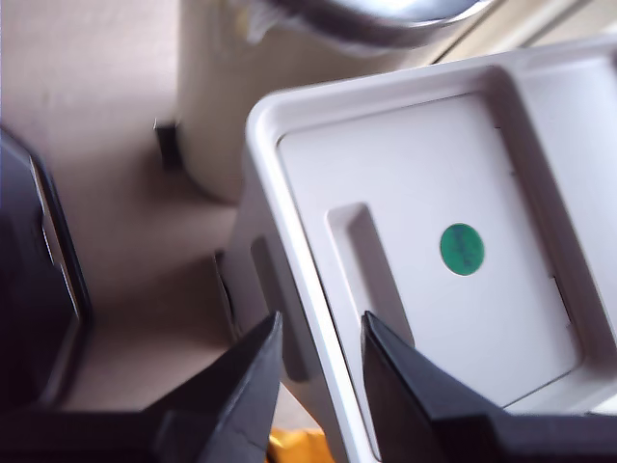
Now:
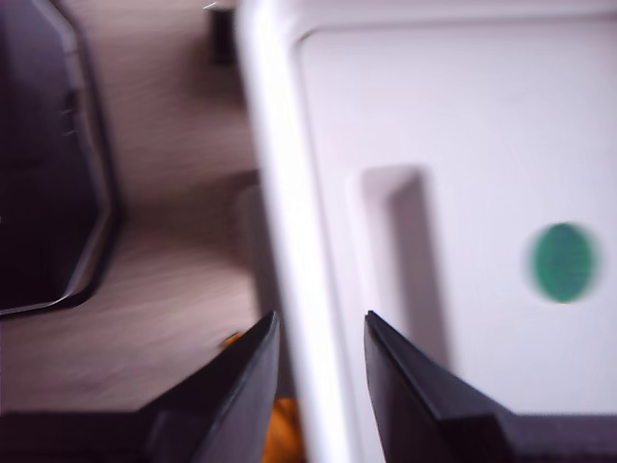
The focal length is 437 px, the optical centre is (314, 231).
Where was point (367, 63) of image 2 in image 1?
[320, 147]
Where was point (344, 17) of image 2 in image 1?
[303, 124]
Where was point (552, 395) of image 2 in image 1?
[477, 335]
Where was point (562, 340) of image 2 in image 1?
[473, 297]
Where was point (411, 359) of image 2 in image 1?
on the gripper
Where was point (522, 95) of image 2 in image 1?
[412, 153]
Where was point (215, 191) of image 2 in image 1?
[177, 280]
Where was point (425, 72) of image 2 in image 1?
[355, 148]
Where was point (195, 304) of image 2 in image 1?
hidden
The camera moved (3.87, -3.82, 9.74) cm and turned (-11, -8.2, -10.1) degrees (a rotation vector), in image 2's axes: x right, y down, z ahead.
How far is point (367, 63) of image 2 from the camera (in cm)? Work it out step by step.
In image 1: (320, 147)
Lens distortion: small
With the camera's turn undone = (320, 147) rotated by (11, 8.2, 10.1) degrees = (409, 62)
Disparity in x = 409 − 367 = 42 px
Pixels from centre = 409 − 314 = 95 px
Depth = (focal length × move right − pixels from centre × move ahead) / disparity = (437 × 3.87 − 95 × 9.74) / 42 = (1691.19 − 925.3) / 42 = 765.89 / 42 = 18.2 cm
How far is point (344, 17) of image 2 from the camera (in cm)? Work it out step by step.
In image 1: (303, 124)
Lens distortion: small
With the camera's turn undone = (303, 124) rotated by (11, 8.2, 10.1) degrees = (395, 34)
Disparity in x = 395 − 344 = 51 px
Pixels from centre = 395 − 314 = 81 px
Depth = (focal length × move right − pixels from centre × move ahead) / disparity = (437 × 3.87 − 81 × 9.74) / 51 = (1691.19 − 788.94) / 51 = 902.25 / 51 = 17.7 cm
